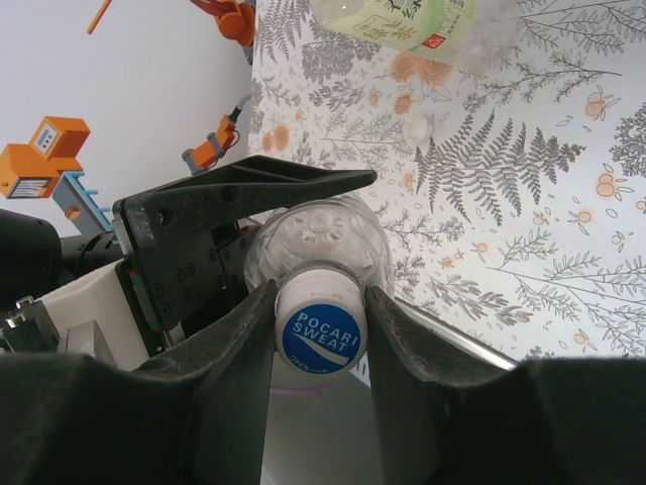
Distance of the small pale cap near column 416, row 126 relative to the white cap near column 320, row 304? Report lengths in centimetres. Return JSON. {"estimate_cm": 33.5}
the depth at the white cap near column 320, row 304? Report lengths in centimetres. Return JSON. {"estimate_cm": 12.4}
In this picture, how far from the camera is the small pale cap near column 416, row 126? Report lengths in centimetres. Return JSON. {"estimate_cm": 41.3}
What distance separates the spot at pixel column 192, row 105 from the spot at pixel column 87, row 72? Report lengths in centimetres. Return JSON. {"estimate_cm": 16.0}
Is the spot at pixel column 490, row 345 located more distant from the camera compared to the spot at pixel column 230, row 201? Return JSON. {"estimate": true}
How far off is the spot at pixel column 124, row 113 from whoever took this picture? Report lengths in centimetres. Return JSON. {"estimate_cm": 61.0}
Of the two, the spot at pixel column 192, row 105 and the spot at pixel column 403, row 413, which is closest to the camera? Return JSON. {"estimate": "spot at pixel column 403, row 413"}
